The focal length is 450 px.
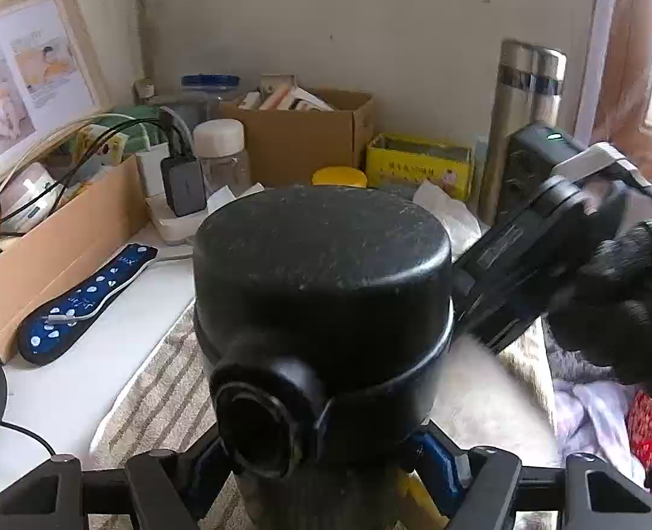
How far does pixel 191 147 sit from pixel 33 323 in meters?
0.280

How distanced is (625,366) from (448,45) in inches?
20.54

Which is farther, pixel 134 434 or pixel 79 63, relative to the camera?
pixel 79 63

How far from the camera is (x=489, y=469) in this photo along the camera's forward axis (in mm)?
83

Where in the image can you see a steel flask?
(522, 120)

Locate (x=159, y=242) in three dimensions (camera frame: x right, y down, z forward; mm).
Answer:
(-194, -30, 503)

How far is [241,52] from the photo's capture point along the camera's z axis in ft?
2.146

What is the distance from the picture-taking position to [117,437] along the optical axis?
0.276m

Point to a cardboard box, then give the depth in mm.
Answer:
[57,264], 398 mm

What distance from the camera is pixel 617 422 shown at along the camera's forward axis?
21.27 inches

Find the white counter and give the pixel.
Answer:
(117, 366)

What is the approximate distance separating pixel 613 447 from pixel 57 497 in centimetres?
67.6

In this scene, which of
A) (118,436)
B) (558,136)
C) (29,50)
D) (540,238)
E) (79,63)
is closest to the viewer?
(540,238)

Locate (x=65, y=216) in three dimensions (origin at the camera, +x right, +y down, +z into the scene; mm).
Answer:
(-260, -56, 398)

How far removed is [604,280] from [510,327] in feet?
0.182

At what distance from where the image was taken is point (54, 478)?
0.235 ft

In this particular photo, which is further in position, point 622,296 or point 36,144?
point 36,144

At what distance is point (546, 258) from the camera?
186 mm

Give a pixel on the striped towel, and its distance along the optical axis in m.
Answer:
(153, 407), 0.303 m

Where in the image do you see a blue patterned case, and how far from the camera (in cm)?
[87, 306], 39.7 cm

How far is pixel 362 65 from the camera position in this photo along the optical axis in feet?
2.032

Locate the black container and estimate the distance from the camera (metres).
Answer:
[321,330], 0.072 metres

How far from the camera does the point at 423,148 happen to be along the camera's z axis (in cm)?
62.5
